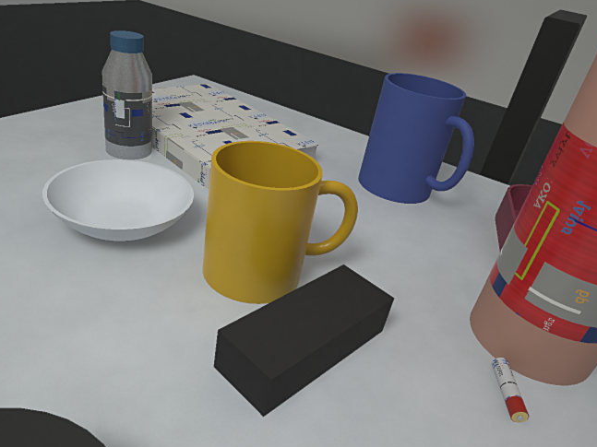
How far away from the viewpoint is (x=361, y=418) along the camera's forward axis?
278 millimetres

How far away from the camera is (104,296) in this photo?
0.33 m

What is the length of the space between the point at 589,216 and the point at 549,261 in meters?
0.04

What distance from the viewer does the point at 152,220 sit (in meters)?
0.41

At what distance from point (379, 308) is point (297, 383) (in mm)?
76

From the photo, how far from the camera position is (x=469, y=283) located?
417 millimetres

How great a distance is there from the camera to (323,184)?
1.138 feet

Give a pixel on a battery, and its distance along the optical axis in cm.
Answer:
[509,390], 30.5 cm

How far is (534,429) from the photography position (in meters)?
0.29

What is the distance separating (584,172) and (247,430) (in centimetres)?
23.2

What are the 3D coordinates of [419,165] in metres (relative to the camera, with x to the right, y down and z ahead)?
(0.122, -0.059, 0.504)

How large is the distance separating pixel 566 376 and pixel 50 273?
14.06 inches

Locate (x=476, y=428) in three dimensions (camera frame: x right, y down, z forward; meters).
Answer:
(0.105, 0.121, 0.288)

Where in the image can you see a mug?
(413, 138)

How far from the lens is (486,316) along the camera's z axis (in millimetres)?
348

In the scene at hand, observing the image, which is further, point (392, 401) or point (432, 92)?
point (432, 92)

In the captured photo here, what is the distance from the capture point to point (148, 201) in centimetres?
43.0

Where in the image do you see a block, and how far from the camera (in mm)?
[300,336], 283 mm
